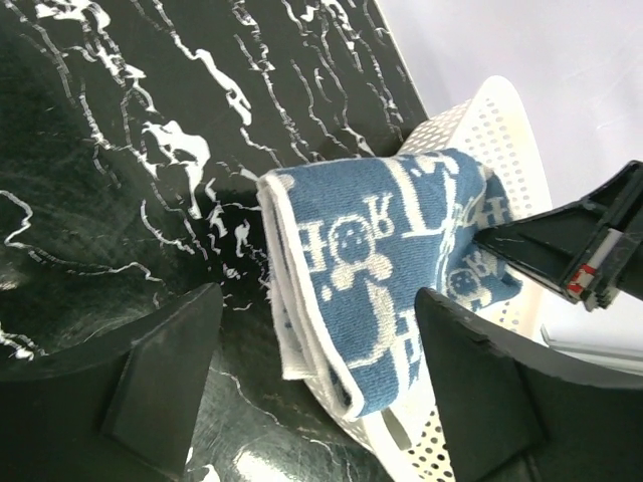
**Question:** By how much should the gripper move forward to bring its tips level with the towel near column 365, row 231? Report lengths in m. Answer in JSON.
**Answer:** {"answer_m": 0.053}

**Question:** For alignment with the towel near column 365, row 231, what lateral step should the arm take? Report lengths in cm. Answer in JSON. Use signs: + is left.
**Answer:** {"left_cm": -2.3}

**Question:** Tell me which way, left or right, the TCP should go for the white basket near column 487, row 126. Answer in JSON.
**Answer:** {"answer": "right"}

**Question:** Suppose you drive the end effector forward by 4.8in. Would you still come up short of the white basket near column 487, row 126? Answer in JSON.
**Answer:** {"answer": true}

